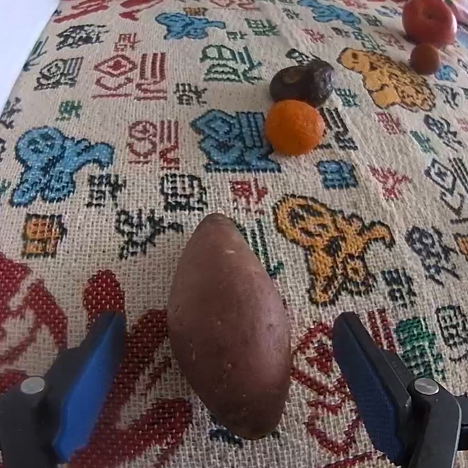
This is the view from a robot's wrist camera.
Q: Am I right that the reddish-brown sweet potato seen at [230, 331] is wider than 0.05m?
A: No.
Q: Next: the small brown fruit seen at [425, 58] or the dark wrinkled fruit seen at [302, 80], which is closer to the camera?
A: The dark wrinkled fruit.
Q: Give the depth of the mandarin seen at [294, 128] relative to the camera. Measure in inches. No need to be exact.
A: 7in.
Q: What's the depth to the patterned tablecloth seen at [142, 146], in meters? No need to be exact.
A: 0.18m.
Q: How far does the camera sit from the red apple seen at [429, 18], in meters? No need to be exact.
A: 0.28m.
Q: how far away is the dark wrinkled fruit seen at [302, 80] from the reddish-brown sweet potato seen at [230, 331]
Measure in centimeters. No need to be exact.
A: 16cm.
